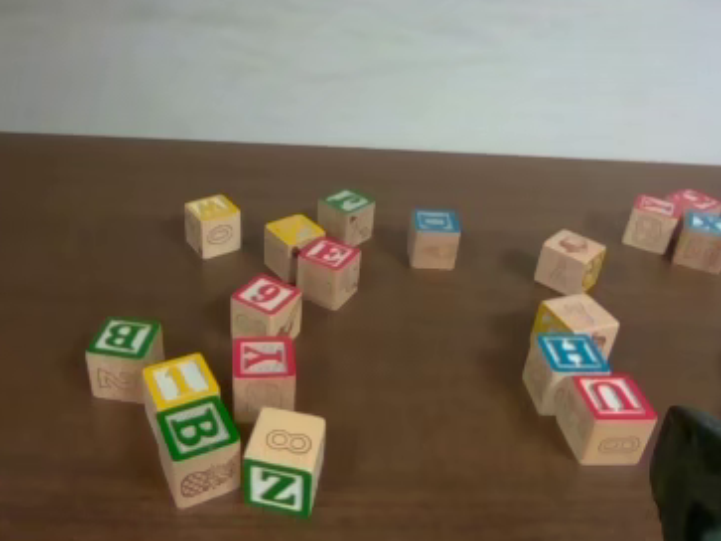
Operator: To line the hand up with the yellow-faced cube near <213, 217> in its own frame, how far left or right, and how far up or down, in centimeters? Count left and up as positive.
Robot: 5.6, -11.3
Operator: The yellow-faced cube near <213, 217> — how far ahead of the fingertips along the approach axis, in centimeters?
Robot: 32.6
